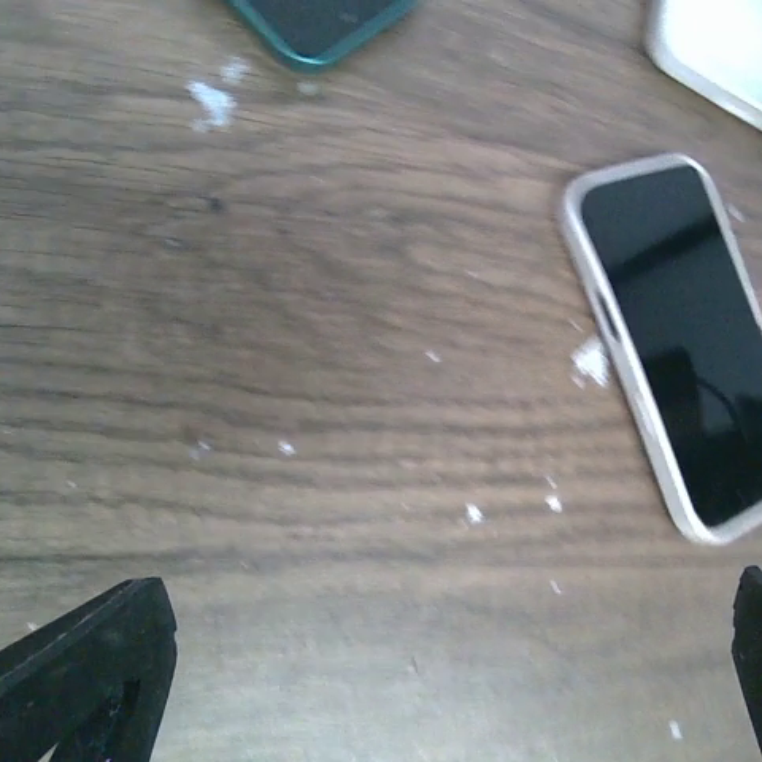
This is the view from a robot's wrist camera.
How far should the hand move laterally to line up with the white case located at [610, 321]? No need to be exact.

6 cm right

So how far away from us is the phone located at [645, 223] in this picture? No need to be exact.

25 cm

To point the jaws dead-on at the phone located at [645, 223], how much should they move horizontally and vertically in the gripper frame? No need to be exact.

8 cm right and 3 cm up

